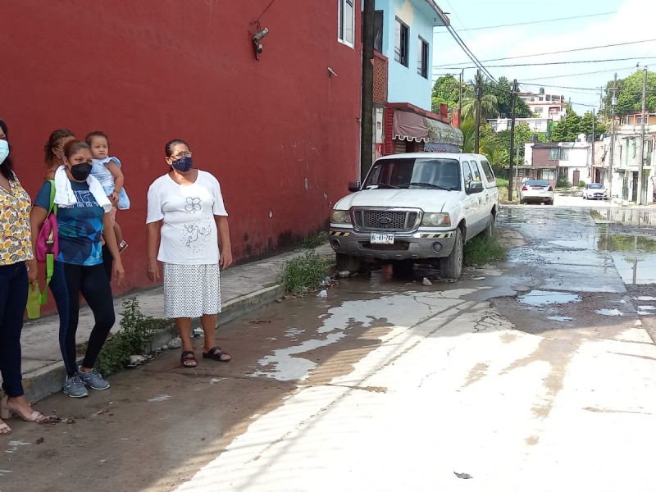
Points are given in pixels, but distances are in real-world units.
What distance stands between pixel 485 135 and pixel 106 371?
5503 cm

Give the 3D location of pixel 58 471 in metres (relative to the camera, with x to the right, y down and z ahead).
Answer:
(-1.48, 1.24, 3.67)

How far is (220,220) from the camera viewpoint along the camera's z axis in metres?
5.61

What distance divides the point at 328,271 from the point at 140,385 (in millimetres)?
5392

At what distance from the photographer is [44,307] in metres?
6.68

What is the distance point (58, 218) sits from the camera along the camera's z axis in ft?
15.0

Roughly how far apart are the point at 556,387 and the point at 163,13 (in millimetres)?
6439

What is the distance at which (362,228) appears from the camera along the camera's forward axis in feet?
31.9

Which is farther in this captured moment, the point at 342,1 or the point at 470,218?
the point at 342,1

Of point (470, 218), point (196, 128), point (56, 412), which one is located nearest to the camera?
point (56, 412)

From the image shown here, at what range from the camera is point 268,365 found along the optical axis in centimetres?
575

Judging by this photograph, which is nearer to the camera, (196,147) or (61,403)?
(61,403)

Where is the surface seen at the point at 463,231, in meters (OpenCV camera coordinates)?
(2.12, -0.22, 10.46)

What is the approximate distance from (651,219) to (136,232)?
22.4m

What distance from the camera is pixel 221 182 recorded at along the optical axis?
9.91 meters

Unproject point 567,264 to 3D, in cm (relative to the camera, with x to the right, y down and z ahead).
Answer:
(422, 32, 1177)

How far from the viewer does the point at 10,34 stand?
6.13 metres

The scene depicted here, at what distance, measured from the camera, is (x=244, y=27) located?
10.4m

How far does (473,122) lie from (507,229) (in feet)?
56.8

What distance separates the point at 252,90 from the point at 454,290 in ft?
15.1

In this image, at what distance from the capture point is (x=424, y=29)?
24.7 metres

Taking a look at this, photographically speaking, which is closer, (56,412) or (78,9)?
(56,412)

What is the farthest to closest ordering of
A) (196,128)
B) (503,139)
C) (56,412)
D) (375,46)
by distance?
(503,139) > (375,46) > (196,128) > (56,412)
